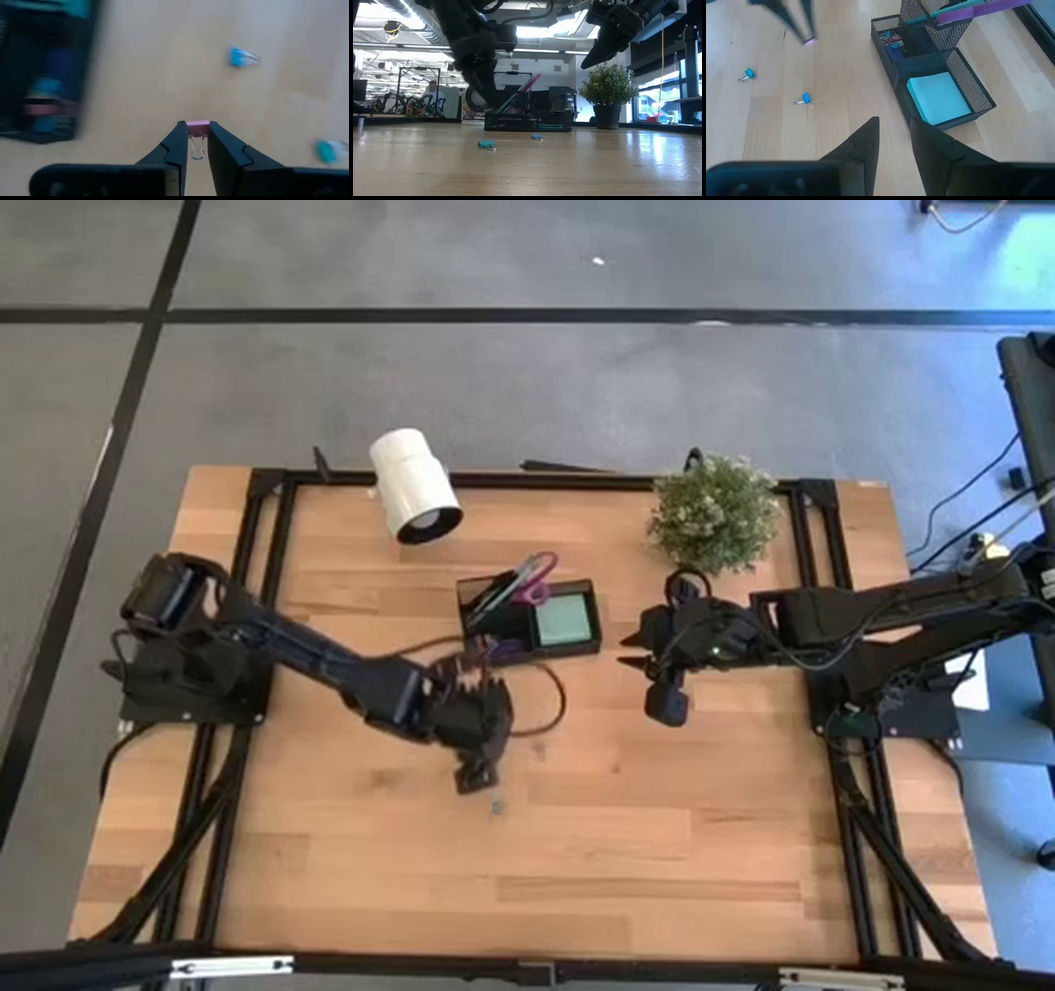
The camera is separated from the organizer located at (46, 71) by 0.163 meters.
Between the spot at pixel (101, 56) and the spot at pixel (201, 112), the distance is 0.110 meters.
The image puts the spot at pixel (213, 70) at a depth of 0.162 meters.
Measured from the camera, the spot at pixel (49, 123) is 0.161 meters away.
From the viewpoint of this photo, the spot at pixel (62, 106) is 0.162 meters away.
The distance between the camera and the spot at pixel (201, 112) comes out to 0.159 meters.
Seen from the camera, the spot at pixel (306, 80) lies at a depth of 0.157 meters.
